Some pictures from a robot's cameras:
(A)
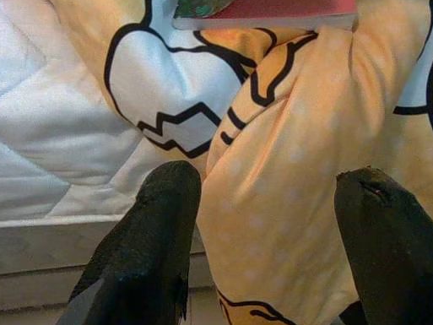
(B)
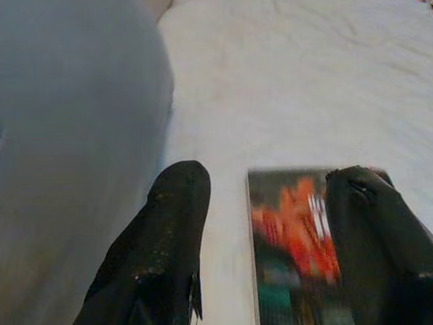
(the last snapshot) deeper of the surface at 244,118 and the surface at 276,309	the surface at 244,118
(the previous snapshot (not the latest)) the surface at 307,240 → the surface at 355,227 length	18.8 centimeters
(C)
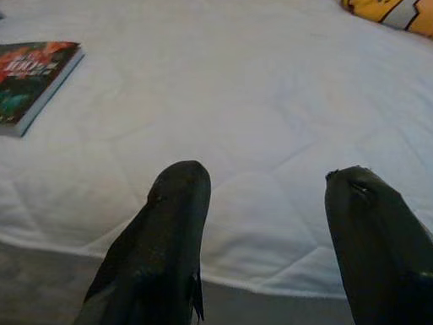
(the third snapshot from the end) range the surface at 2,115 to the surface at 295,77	23.5 centimeters
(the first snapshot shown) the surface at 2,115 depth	29.0 centimeters
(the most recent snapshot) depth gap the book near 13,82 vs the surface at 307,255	14.2 centimeters
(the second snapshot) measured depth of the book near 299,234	28.4 centimeters
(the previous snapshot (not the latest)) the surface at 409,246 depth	6.2 centimeters
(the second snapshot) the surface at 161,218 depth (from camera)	7.2 centimeters
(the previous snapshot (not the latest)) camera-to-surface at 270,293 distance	24.9 centimeters
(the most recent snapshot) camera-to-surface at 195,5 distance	70.5 centimeters
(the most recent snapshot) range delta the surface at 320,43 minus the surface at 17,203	15.2 centimeters
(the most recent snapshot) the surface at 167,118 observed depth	44.0 centimeters
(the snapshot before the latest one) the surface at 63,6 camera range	20.4 centimeters
